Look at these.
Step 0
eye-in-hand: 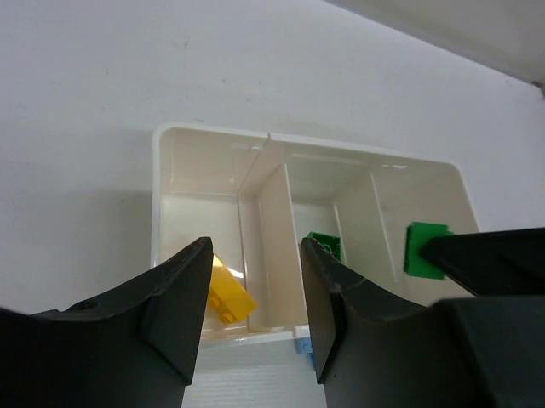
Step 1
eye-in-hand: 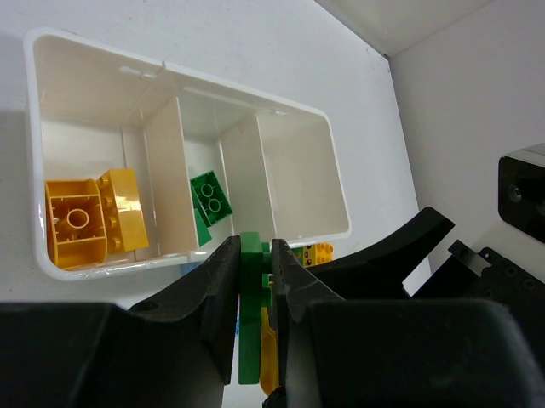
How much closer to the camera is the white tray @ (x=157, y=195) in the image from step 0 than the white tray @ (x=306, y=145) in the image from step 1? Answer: 18.9 cm
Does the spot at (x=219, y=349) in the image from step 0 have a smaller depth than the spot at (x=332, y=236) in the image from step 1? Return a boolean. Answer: true
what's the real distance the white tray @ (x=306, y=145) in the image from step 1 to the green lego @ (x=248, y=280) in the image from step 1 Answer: 28.1 cm
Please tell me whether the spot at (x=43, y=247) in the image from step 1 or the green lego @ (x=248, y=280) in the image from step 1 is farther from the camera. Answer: the spot at (x=43, y=247) in the image from step 1
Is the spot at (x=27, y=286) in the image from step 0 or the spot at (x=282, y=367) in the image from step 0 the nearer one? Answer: the spot at (x=27, y=286) in the image from step 0
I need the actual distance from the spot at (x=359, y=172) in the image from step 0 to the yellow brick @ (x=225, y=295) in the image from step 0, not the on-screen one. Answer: 16.1 cm
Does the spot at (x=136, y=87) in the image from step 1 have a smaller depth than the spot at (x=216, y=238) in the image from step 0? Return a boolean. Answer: true
